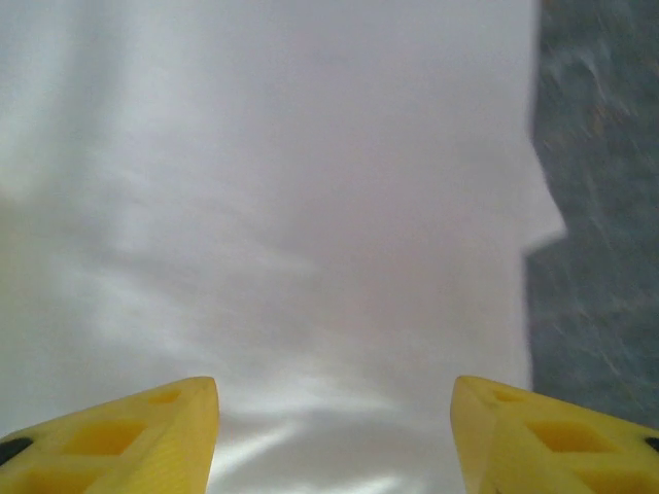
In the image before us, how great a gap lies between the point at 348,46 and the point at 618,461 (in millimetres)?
142

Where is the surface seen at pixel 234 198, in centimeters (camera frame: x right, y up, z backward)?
(-3.8, 1.7, -15.4)

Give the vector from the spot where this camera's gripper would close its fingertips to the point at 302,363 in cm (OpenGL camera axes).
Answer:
(-1.3, -1.1, -6.2)

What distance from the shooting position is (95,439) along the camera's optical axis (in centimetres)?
7.1

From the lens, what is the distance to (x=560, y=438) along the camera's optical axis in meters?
0.072

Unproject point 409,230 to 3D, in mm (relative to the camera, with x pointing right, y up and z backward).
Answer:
(28, 5, -150)

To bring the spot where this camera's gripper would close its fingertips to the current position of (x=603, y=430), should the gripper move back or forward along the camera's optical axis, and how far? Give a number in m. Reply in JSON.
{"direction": "back", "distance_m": 0.028}

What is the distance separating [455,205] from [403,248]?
0.082ft

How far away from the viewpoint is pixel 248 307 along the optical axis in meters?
0.156

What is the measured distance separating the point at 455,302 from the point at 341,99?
86 millimetres

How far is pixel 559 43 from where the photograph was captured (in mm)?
141

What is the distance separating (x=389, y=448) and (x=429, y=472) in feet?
0.059

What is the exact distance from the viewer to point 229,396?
159 mm

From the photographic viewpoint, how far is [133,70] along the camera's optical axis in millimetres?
155

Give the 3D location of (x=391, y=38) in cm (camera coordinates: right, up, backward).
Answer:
(2.1, 7.5, -14.6)

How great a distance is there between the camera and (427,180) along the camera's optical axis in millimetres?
148

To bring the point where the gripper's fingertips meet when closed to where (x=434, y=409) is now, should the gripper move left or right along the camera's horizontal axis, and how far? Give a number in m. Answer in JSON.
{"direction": "right", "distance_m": 0.038}

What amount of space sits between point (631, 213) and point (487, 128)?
0.196 feet

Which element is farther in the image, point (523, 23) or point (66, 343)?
point (66, 343)

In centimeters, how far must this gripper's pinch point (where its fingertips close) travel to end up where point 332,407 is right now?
6.8

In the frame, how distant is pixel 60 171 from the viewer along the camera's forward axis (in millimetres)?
160

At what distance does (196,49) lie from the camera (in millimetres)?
152

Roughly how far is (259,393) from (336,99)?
11.7 cm
